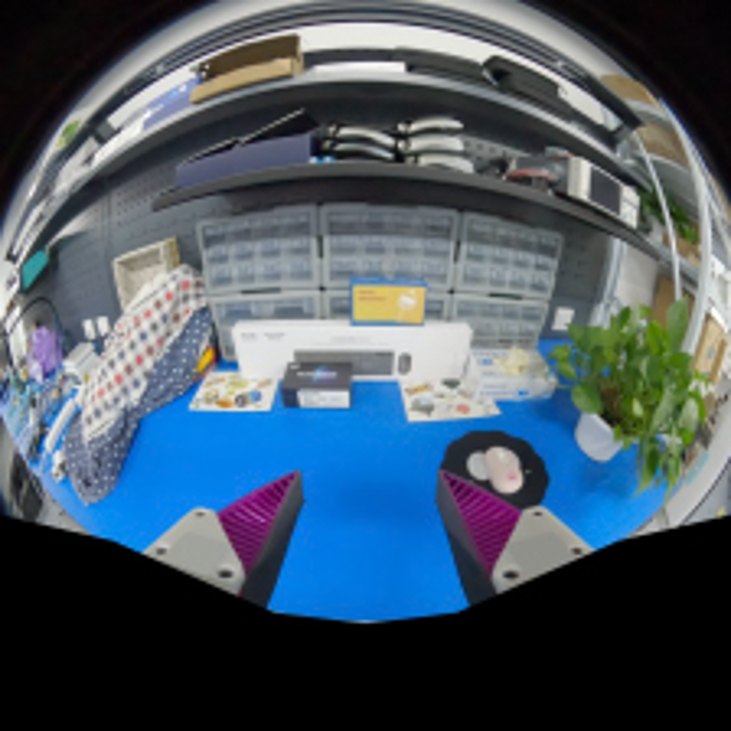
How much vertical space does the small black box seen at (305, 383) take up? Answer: The small black box seen at (305, 383) stands 0.056 meters high.
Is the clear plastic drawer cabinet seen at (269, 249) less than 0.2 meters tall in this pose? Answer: no
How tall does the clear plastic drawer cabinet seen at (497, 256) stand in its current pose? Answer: As it sits, the clear plastic drawer cabinet seen at (497, 256) is 0.371 meters tall.
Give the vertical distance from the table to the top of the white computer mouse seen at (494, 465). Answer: The top of the white computer mouse seen at (494, 465) is 0.035 meters above the table.
